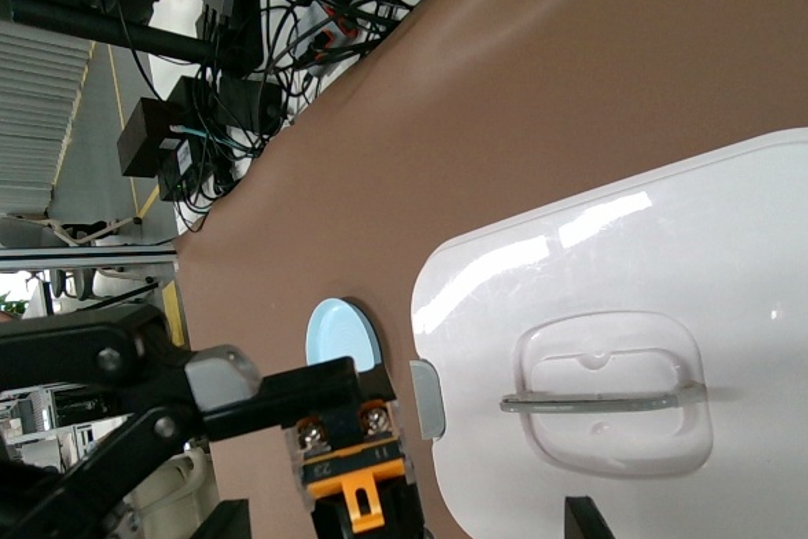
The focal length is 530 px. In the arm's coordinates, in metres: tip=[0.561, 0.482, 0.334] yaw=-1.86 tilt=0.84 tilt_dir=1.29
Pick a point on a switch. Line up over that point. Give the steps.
Switch: at (359, 512)
Going straight down, the gripper lands at: (663, 398)
Gap right in the picture: about -0.018 m
Gap up in the picture: about -0.006 m
Picture right, in the arm's axes = (cos(yaw), sin(yaw)) = (cos(-1.86), sin(-1.86)) = (-0.285, -0.958)
Picture up, in the arm's axes = (-sin(yaw), cos(yaw)) = (0.958, -0.285)
Move = gap right * picture right + gap up * picture up = -0.018 * (-0.285, -0.958) + (-0.006) * (0.958, -0.285) = (-0.001, 0.019) m
New position = tip + move = (0.561, 0.482) + (-0.001, 0.019) = (0.560, 0.501) m
Distance to move = sqrt((-0.001)^2 + 0.019^2) = 0.019 m
Lined up before moving (within 0.02 m)? 0.019 < 0.02, so yes
